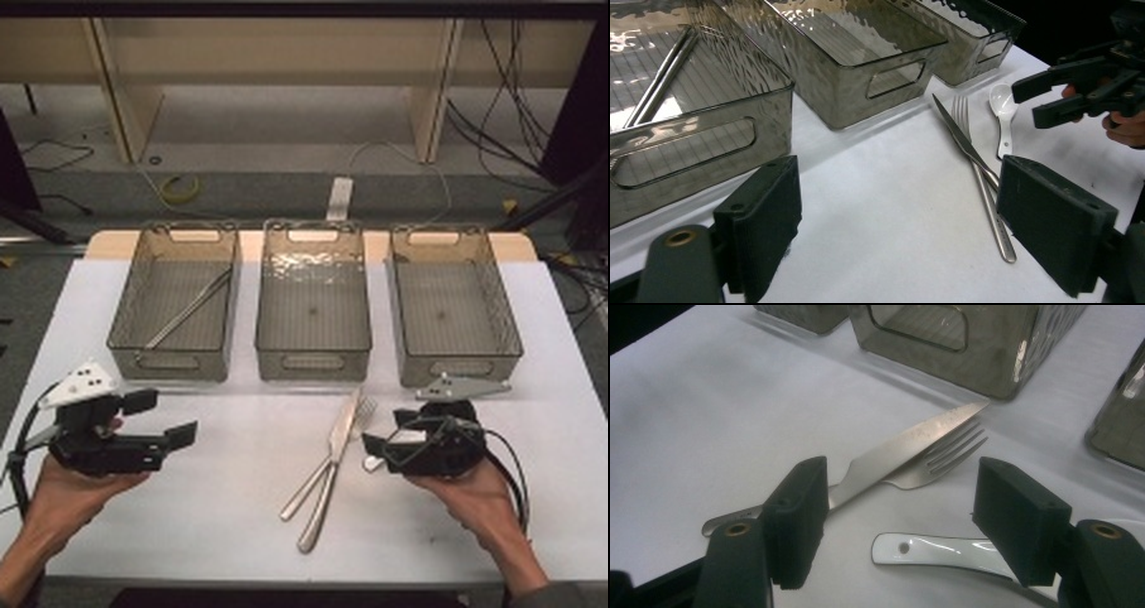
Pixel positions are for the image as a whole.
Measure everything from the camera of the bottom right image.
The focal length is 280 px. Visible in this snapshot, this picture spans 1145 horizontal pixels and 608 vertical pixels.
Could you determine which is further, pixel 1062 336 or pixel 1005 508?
pixel 1062 336

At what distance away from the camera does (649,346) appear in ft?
1.211

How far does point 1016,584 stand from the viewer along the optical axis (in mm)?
129

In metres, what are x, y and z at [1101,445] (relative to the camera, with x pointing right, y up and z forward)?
(0.123, 0.006, 0.150)

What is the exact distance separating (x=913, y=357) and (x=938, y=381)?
0.090 feet

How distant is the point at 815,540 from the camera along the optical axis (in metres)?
0.082

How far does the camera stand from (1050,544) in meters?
0.068

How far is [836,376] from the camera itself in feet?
0.807

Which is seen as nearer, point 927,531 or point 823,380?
point 927,531

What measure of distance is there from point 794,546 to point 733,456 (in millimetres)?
180

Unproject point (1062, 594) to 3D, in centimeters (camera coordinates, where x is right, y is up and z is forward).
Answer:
(4.5, -3.3, 6.6)

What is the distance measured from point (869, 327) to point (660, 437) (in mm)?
217

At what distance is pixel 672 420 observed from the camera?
26.5 cm

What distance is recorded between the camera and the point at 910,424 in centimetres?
19.7

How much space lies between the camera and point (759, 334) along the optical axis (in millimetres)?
320

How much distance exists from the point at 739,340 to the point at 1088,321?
0.350 meters

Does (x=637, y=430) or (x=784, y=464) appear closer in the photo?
(x=784, y=464)
